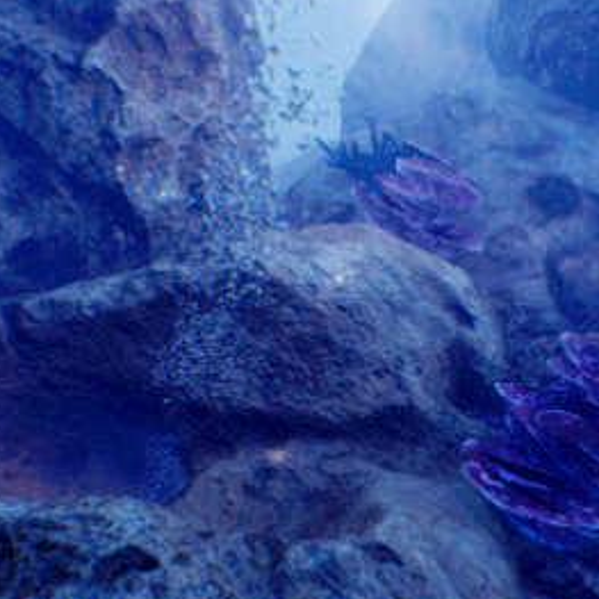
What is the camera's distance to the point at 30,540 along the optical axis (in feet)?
8.45

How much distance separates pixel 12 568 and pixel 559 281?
486cm

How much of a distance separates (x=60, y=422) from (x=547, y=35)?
619 cm

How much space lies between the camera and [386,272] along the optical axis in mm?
4601

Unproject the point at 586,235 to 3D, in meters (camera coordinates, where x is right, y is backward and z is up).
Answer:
(2.68, -6.48, 0.60)

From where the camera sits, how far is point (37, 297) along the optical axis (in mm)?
5163

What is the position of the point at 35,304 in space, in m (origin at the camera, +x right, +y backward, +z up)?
(-1.55, -4.96, -0.06)

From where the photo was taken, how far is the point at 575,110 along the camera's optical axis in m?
7.84

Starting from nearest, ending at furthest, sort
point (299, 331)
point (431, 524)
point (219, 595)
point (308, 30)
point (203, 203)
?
point (219, 595)
point (431, 524)
point (299, 331)
point (203, 203)
point (308, 30)

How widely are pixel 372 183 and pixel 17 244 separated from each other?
9.98 feet

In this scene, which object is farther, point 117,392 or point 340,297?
point 117,392

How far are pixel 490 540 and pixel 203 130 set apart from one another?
149 inches

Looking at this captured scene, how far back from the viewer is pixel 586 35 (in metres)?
7.49

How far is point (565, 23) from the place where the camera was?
7.66 meters

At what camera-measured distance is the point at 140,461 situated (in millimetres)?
6128

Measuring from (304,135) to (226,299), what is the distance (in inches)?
1181

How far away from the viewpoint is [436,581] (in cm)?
275

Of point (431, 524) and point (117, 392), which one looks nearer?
point (431, 524)

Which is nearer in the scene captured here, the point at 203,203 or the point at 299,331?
the point at 299,331

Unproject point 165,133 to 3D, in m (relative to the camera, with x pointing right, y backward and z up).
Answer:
(-0.87, -5.63, 1.14)

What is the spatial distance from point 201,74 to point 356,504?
141 inches

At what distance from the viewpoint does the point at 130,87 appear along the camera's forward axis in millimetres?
5527

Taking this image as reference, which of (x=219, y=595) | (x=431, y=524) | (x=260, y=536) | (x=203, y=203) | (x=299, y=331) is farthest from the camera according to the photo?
(x=203, y=203)
